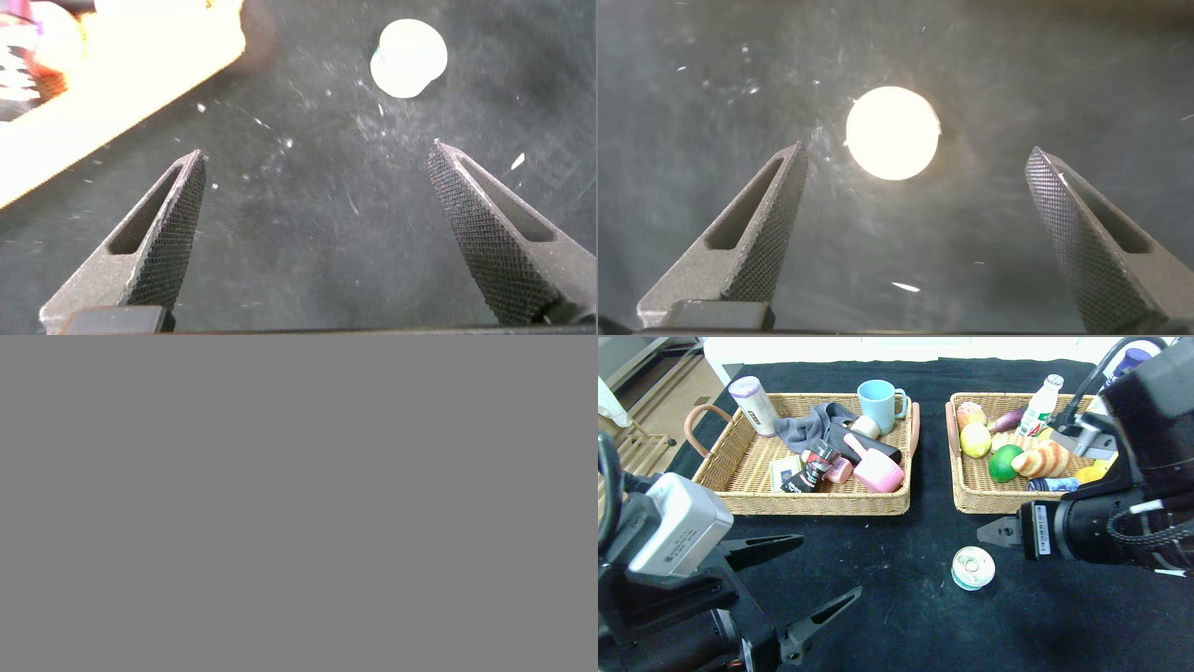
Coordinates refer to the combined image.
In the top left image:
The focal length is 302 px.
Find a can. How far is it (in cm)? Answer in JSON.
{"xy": [408, 59], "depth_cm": 27.9}
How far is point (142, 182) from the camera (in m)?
0.26
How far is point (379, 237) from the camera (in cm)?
26.9
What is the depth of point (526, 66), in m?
0.34
